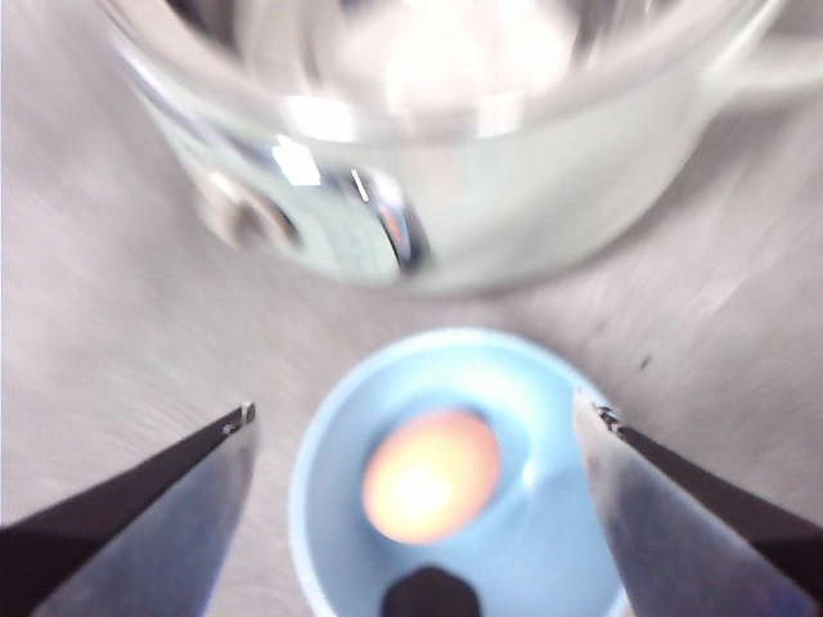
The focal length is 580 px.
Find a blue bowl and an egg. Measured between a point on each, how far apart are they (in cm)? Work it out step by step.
Blue bowl: pixel (533, 555), depth ~ 22.8 cm
Egg: pixel (430, 478), depth ~ 22.1 cm
Difference across the image ~ 5.2 cm
Depth difference = 22.8 - 22.1 = 0.7 cm
Total distance = sqrt(difference across the image**2 + depth difference**2) = sqrt(5.2**2 + 0.7**2) = 5.2 cm
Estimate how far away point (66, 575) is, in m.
0.068
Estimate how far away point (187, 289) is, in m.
0.295
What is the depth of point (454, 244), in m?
0.202
